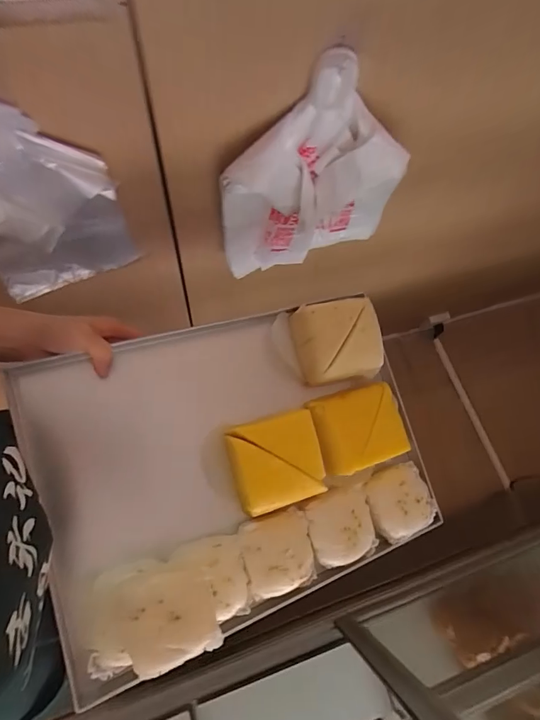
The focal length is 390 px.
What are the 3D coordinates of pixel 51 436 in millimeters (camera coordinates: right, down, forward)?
(-303, 106, 542)

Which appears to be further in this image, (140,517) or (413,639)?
(413,639)

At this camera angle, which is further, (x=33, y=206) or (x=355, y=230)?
(x=355, y=230)

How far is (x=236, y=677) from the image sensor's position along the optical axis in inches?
29.91

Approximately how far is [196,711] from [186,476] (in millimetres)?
498

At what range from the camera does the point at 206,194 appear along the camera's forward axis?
550 millimetres

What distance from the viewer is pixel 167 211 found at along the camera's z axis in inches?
23.00

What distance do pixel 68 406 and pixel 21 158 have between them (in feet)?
0.994

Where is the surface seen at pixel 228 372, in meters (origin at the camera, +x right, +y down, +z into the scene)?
(-0.057, 0.017, 0.536)

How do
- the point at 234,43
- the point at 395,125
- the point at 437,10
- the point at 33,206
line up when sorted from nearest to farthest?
1. the point at 234,43
2. the point at 437,10
3. the point at 33,206
4. the point at 395,125

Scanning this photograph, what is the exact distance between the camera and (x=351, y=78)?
41.0 cm

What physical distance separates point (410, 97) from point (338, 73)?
0.187m

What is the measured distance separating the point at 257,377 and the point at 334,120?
0.329 metres

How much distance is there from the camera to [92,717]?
0.730 meters

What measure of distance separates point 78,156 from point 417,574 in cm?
99.9

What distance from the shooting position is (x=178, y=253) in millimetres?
676

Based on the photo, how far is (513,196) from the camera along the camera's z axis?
2.828 feet

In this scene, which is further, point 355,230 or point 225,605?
point 355,230

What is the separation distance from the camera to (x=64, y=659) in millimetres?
373

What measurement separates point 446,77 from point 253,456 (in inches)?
21.37

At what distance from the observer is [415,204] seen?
83.5 centimetres

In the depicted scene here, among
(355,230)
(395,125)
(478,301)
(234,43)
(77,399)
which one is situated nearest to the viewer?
(234,43)

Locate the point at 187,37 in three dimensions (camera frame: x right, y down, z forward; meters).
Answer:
(-0.068, -0.266, 0.323)
